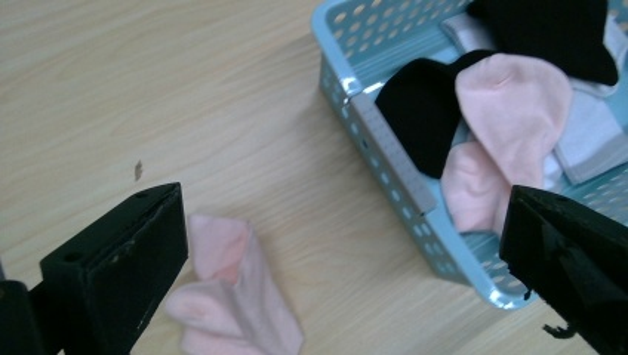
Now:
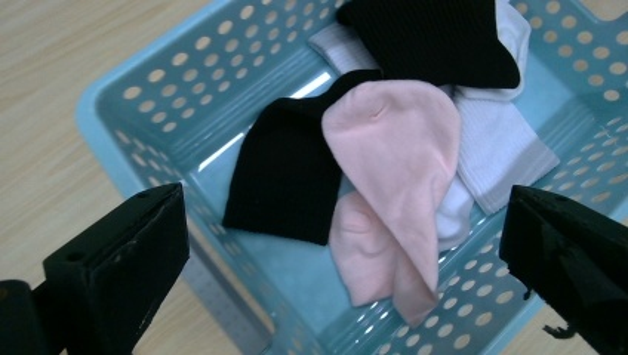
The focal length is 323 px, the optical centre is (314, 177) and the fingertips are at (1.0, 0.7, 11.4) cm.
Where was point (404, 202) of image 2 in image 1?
[517, 149]
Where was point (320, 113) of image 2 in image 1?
[454, 73]
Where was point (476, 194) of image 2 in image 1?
[566, 165]
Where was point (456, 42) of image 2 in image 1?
[570, 40]
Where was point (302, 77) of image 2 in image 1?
[432, 50]
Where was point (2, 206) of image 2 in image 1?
[182, 99]
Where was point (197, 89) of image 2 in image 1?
[366, 34]
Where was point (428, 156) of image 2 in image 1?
[540, 119]
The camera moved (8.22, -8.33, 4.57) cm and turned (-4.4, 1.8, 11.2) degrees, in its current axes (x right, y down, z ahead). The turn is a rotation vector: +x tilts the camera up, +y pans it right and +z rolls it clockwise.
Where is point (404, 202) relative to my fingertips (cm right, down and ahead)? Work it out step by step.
Match in image 1: (517, 149)
Lens distortion: small
Without the rotation = (517, 149) rotated by (4.4, -1.8, -11.2) degrees = (494, 87)
Shift in y = 87 - 202 = -115 px
Pixels from centre = 87 - 177 = -90 px
Depth = (focal length × move down - pixels from centre × move ahead) / shift = (323 × (-8.33) - (-90) × 4.57) / (-115) = (-2690.59 - (-411.3)) / (-115) = -2279.29 / (-115) = 19.8 cm
Right of the camera = (x - centre x) × depth / focal length = (404 - 314) × 19.8 / 323 = 5.5 cm
Down from the camera = (y - centre y) × depth / focal length = (202 - 177) × 19.8 / 323 = 1.5 cm
Offset = (right, down, depth) - fingertips = (5.5, 1.5, 19.8) - (1.0, 0.7, 11.4) = (4.5, 0.8, 8.4) cm
If I closed now, would that point be between the fingertips? no
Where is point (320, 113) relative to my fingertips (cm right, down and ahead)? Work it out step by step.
Match in image 1: (454, 73)
Lens distortion: small
Without the rotation = (454, 73) rotated by (4.4, -1.8, -11.2) degrees = (421, 21)
Shift in x = 421 - 320 = 101 px
Pixels from centre = 421 - 314 = 107 px
Depth = (focal length × move right - pixels from centre × move ahead) / shift = (323 × 8.22 - 107 × 4.57) / 101 = (2655.06 - 488.99) / 101 = 2166.07 / 101 = 21.4 cm
Right of the camera = (x - centre x) × depth / focal length = (320 - 314) × 21.4 / 323 = 0.4 cm
Down from the camera = (y - centre y) × depth / focal length = (113 - 177) × 21.4 / 323 = -4.2 cm
Offset = (right, down, depth) - fingertips = (0.4, -4.2, 21.4) - (1.0, 0.7, 11.4) = (-0.6, -4.9, 10.0) cm
If I closed now, would that point be between the fingertips? no
